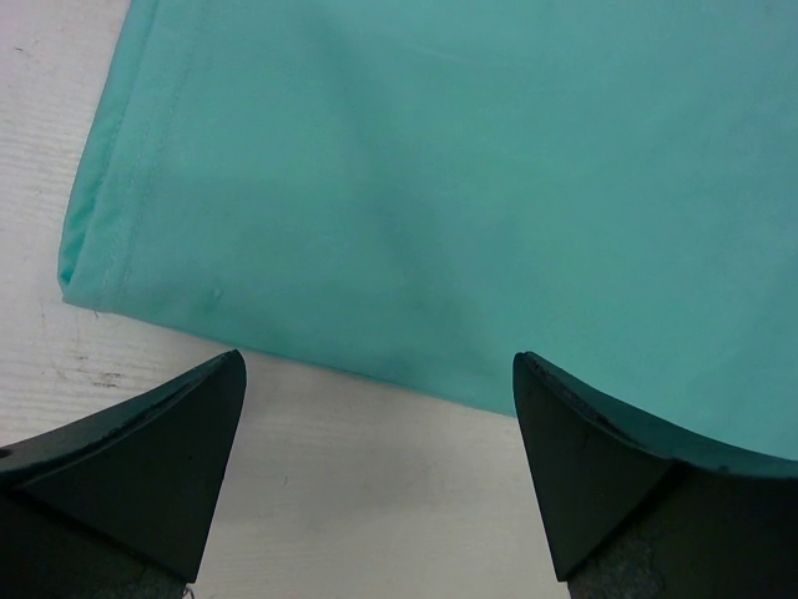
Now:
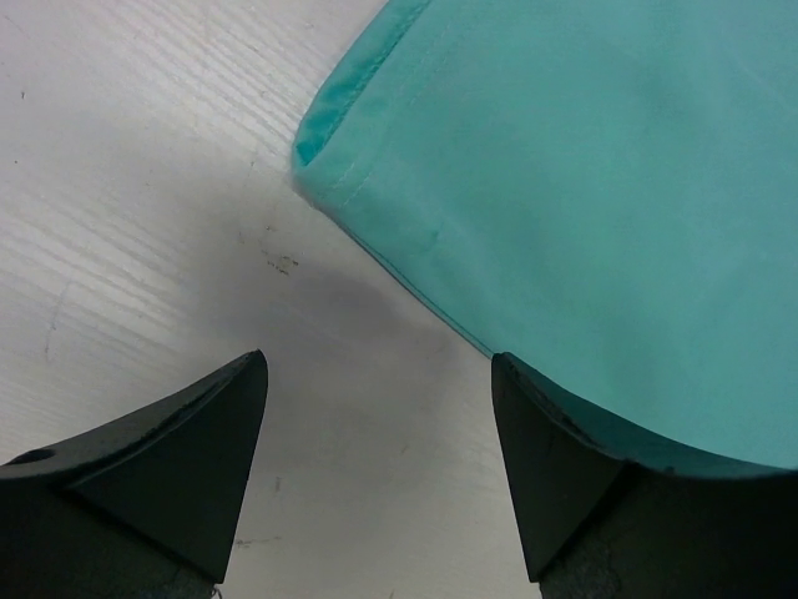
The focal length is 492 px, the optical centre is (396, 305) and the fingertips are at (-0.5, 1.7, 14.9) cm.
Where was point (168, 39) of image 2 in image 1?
out of view
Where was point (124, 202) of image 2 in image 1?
out of view
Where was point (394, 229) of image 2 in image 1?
[179, 304]
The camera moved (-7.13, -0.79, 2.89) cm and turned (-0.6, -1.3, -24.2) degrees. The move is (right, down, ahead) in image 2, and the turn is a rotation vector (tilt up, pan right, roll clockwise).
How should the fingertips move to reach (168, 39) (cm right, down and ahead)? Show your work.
Same point in image 1: out of view, so can't triangulate
Estimated depth ~ 13.9 cm
Right of the camera = (x - centre x) * depth / focal length = (168 - 396) * 13.9 / 492 = -6.4 cm
Down from the camera = (y - centre y) * depth / focal length = (39 - 305) * 13.9 / 492 = -7.5 cm
From the fingertips = (right, down, depth) - fingertips = (-6.4, -7.5, 13.9) - (-0.5, 1.7, 14.9) = (-5.9, -9.2, -1.0) cm
Between the fingers? no
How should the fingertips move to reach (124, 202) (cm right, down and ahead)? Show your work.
Same point in image 1: out of view, so can't triangulate
Estimated depth ~ 14.6 cm
Right of the camera = (x - centre x) * depth / focal length = (124 - 396) * 14.6 / 492 = -8.1 cm
Down from the camera = (y - centre y) * depth / focal length = (202 - 305) * 14.6 / 492 = -3.1 cm
From the fingertips = (right, down, depth) - fingertips = (-8.1, -3.1, 14.6) - (-0.5, 1.7, 14.9) = (-7.6, -4.8, -0.3) cm
Between the fingers? no
